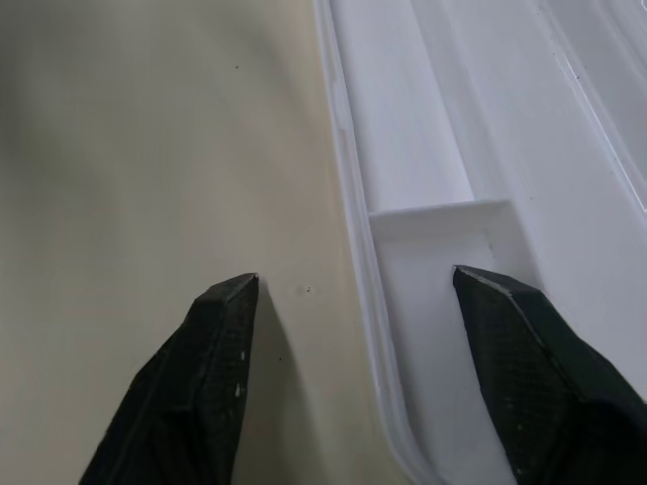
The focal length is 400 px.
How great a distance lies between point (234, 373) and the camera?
0.250ft

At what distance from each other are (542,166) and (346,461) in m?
0.098

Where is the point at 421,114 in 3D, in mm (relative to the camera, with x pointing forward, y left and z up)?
(128, -33, 42)

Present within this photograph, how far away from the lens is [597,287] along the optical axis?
10.4 cm

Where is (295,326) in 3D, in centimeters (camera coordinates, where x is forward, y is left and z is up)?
(9.8, 0.6, -2.0)

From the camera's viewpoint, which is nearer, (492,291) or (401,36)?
(492,291)

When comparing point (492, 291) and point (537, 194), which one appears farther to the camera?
point (537, 194)

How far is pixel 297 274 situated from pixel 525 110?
0.299 feet

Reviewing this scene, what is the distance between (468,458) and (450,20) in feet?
0.477

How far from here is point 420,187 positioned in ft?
0.376

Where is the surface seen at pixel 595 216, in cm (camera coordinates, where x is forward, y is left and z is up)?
(11.2, -7.9, 0.8)

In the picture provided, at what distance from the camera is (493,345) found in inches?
3.15

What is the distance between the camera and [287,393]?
0.300 feet

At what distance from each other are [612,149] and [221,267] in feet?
0.403

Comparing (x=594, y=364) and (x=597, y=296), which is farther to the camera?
(x=597, y=296)

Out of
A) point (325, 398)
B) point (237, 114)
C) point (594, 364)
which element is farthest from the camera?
point (237, 114)

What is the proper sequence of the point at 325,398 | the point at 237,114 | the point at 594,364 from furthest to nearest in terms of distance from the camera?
the point at 237,114 → the point at 325,398 → the point at 594,364

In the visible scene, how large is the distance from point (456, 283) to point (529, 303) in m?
0.027

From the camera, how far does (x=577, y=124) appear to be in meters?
0.125

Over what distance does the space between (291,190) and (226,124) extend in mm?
31

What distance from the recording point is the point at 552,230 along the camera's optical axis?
11.0 cm

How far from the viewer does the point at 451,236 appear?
0.365 ft

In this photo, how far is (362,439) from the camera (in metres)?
0.087
